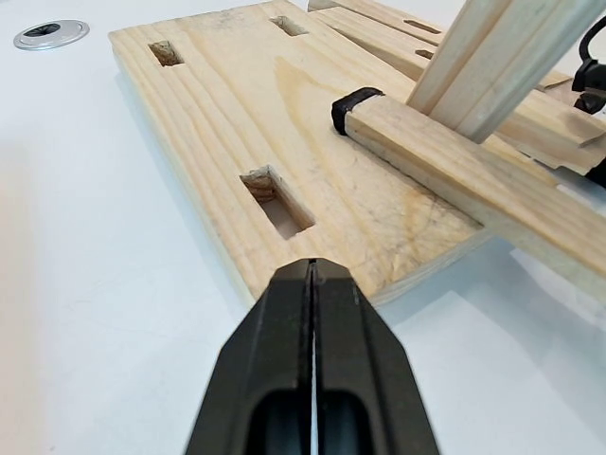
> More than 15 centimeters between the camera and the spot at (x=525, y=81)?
No
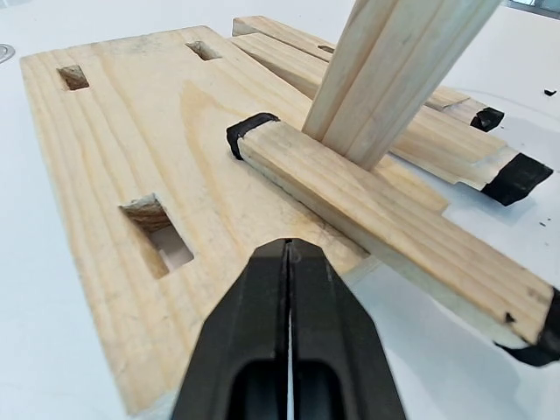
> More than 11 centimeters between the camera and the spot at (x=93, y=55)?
Yes
